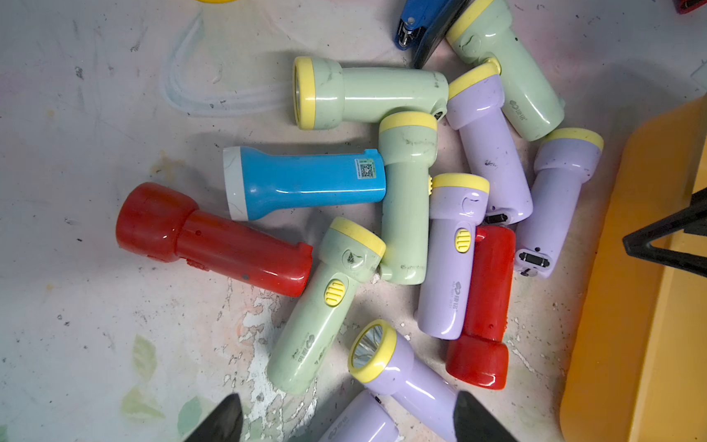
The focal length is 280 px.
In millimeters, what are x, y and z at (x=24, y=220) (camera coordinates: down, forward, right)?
(0, 189, -230)

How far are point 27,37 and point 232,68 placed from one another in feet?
0.447

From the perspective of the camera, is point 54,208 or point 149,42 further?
point 149,42

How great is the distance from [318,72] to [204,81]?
3.78 inches

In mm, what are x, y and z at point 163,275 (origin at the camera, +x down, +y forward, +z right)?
(39, 206, -145)

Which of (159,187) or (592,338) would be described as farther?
(592,338)

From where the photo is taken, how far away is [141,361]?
0.198 metres

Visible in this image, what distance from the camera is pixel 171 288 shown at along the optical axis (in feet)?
0.677

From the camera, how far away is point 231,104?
0.224 metres

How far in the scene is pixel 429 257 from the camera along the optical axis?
224 millimetres

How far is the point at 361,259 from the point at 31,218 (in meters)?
0.233

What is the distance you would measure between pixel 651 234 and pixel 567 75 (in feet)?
0.582

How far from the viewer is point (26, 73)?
0.196 m

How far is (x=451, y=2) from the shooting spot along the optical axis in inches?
9.13

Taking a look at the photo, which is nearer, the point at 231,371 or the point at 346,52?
the point at 231,371

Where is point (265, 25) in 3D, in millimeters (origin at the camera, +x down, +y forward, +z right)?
(-148, 234, -72)

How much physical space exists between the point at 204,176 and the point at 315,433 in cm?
21.4

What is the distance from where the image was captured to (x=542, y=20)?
29.3 cm

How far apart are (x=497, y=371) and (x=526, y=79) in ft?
0.738

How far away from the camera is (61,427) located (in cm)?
18.4

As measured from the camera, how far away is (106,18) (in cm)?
21.1
